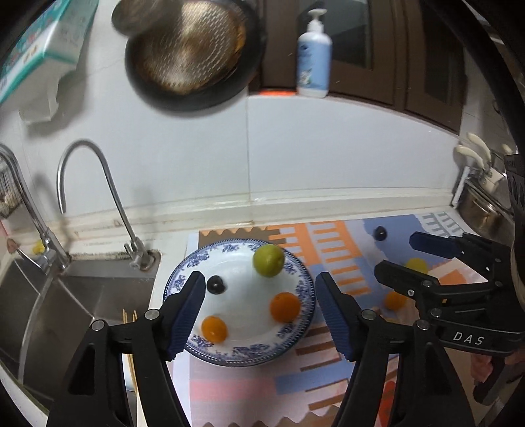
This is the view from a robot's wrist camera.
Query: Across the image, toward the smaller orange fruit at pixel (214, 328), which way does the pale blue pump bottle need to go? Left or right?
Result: left
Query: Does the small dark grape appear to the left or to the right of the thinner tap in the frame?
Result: right
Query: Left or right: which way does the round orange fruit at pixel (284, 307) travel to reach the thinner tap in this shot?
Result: left
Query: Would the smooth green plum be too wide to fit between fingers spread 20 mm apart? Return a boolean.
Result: true
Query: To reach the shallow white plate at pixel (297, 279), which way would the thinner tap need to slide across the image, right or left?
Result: right
